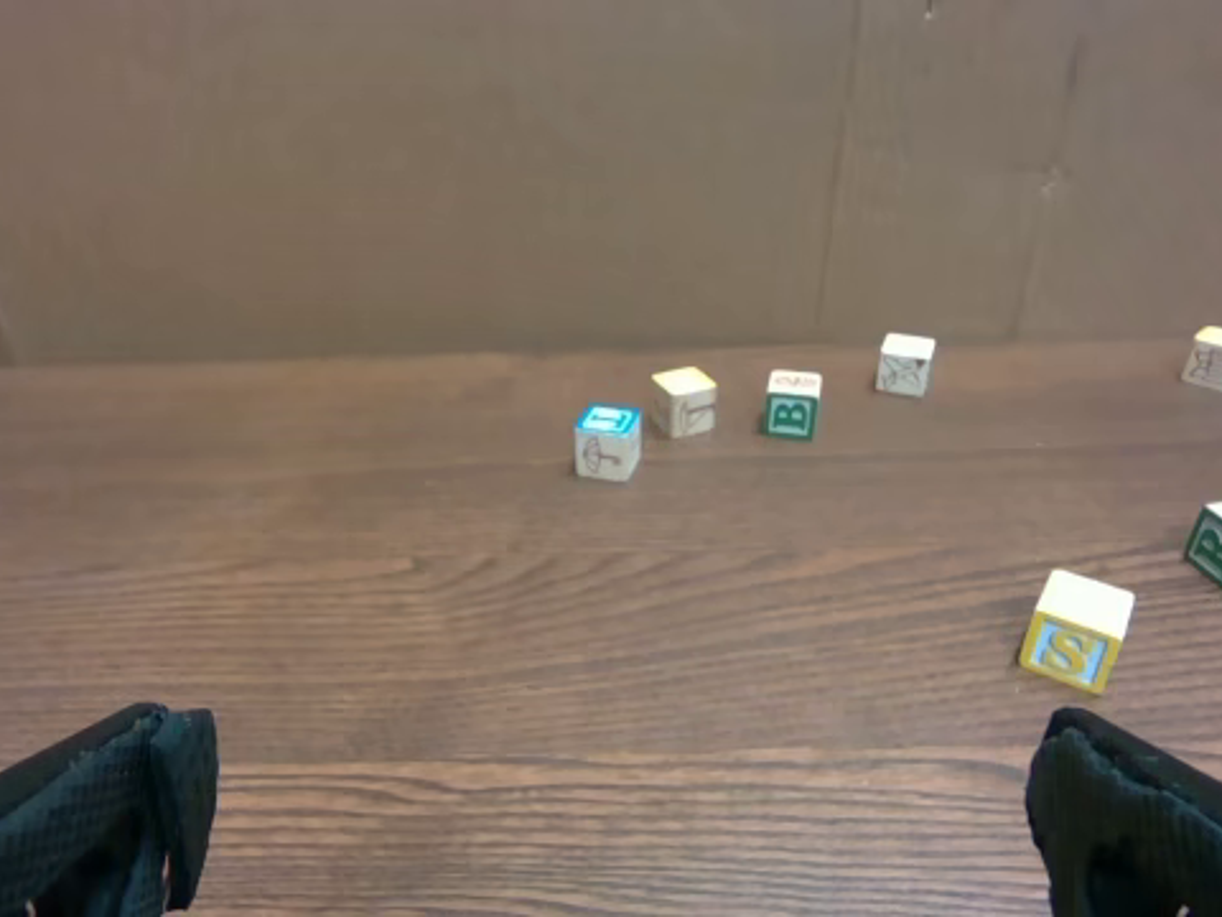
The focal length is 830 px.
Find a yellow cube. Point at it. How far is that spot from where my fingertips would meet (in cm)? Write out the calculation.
Where the fingertips would meet: pixel (583, 753), depth ≈ 9.5 cm
Yellow cube: pixel (1078, 632), depth ≈ 31.0 cm
Forward = object depth - fingertip depth = 31.0 - 9.5 = 21.5 cm
Right of the fingertips ≈ 18.5 cm
Down from the fingertips ≈ 3.1 cm
Total distance = sqrt(forward^2 + right^2 + down^2) = sqrt(21.5^2 + 18.5^2 + 3.1^2) = 28.5 cm
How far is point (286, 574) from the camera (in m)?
0.399
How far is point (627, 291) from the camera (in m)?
0.620
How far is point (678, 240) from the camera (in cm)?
59.8
